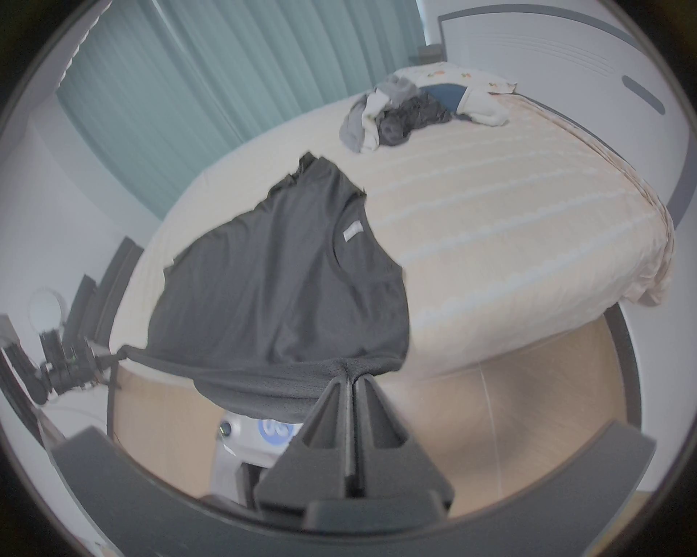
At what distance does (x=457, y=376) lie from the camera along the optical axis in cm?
47.1

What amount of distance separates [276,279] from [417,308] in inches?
8.13

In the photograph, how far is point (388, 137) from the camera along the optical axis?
370mm

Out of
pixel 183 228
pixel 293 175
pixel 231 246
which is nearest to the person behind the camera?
pixel 231 246

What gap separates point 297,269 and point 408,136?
0.426 m

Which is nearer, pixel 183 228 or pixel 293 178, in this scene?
pixel 293 178

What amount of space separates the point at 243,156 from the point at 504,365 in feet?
4.814

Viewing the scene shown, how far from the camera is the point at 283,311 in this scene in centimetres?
24.2

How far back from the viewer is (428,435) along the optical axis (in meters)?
0.408

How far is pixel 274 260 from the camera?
29.9cm

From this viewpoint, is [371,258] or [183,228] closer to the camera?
[371,258]

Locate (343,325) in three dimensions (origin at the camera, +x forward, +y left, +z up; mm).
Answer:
(214, 5, -53)

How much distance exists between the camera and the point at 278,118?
3.975ft

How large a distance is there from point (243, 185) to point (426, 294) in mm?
669

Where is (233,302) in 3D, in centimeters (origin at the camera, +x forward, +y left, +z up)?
(27.7, 18.7, -3.8)

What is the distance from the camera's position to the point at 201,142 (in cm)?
120.9

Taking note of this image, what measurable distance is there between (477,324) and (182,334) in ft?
1.516

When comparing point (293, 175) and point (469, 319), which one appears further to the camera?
point (293, 175)

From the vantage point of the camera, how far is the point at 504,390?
0.396 meters

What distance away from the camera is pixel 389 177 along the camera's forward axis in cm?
32.5

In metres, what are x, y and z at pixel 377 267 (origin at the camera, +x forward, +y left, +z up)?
(0.234, -0.037, 0.014)

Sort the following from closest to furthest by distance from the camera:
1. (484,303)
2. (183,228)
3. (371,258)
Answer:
(484,303) < (371,258) < (183,228)

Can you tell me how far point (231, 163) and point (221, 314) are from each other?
1082 millimetres
